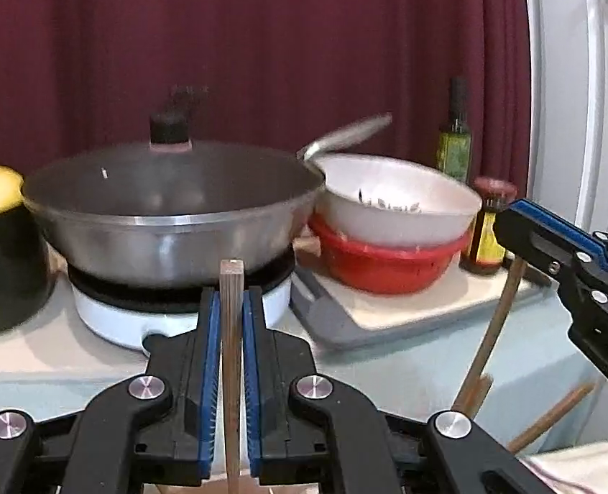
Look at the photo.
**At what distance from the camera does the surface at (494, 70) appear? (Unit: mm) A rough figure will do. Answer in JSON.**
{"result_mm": 743}

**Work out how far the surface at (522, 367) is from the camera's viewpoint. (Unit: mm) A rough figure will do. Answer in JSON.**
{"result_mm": 476}

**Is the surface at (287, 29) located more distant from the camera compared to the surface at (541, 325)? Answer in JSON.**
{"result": true}

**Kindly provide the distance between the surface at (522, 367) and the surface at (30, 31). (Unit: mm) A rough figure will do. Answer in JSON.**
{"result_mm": 915}

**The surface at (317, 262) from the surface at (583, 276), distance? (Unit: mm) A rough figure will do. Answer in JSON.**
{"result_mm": 486}

